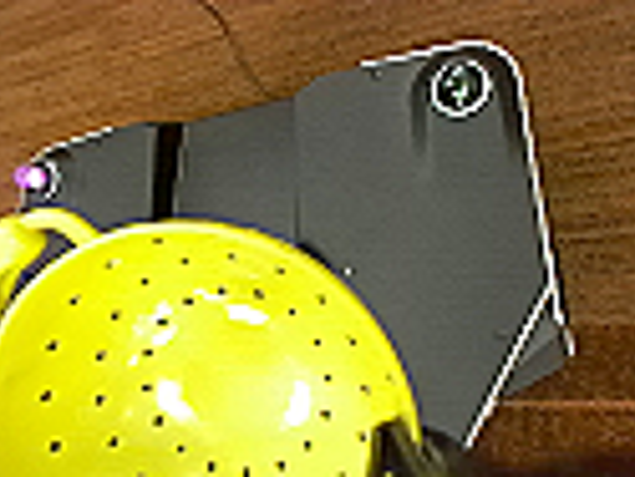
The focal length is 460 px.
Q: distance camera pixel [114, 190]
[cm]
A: 58.3
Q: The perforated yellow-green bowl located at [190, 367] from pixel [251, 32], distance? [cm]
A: 77.1
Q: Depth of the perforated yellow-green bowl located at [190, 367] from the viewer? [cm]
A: 14.4
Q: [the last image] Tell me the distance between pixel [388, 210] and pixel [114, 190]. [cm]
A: 35.3
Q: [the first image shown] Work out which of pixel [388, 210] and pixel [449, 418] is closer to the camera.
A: pixel [449, 418]
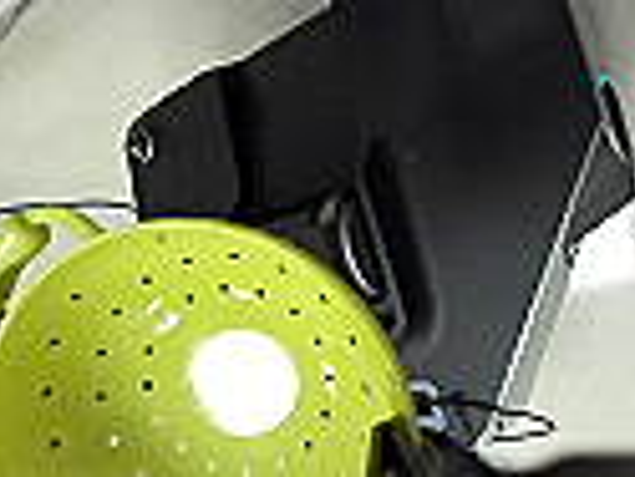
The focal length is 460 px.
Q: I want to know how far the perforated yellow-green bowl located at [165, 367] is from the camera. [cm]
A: 15.4
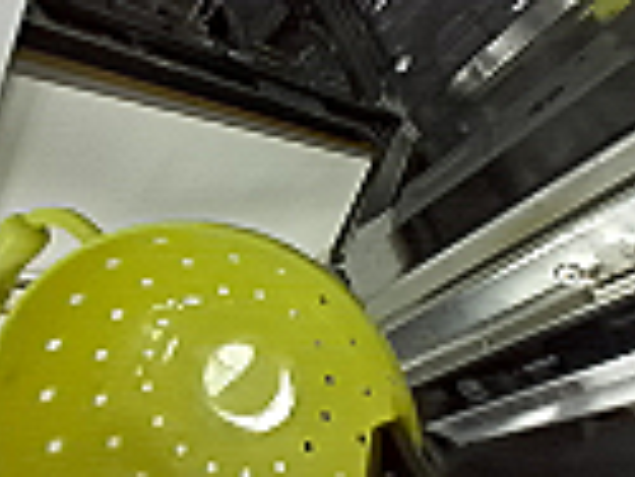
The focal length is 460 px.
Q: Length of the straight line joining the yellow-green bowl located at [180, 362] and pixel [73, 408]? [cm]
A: 4.1
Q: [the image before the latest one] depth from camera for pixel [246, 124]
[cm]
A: 66.3
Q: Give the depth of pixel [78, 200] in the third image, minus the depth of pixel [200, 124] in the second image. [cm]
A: -13.3
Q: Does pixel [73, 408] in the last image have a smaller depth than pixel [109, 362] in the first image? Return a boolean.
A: false
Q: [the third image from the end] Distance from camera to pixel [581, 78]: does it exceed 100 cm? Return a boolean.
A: false
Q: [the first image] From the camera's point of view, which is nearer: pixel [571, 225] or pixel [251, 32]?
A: pixel [571, 225]
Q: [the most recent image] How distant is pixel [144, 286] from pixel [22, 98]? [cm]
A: 32.6
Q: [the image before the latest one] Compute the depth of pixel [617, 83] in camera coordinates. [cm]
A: 61.8
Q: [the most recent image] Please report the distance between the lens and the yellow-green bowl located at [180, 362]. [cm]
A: 19.4
